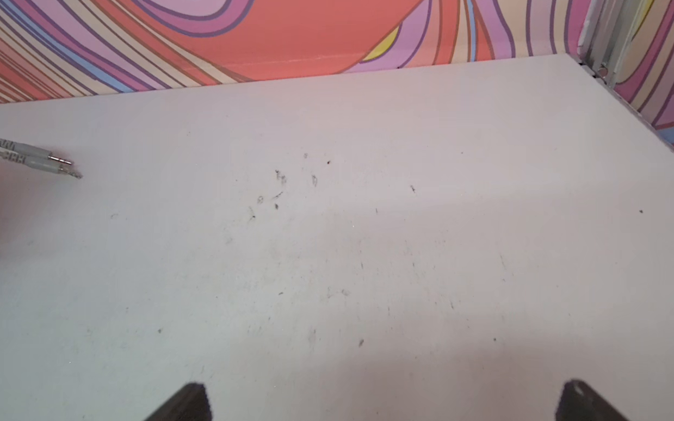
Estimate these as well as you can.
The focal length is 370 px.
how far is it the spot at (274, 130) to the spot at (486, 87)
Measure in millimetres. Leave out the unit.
206
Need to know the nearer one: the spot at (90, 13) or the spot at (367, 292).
spot at (367, 292)
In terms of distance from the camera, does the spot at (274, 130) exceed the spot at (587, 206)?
yep
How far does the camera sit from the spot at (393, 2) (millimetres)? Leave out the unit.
381
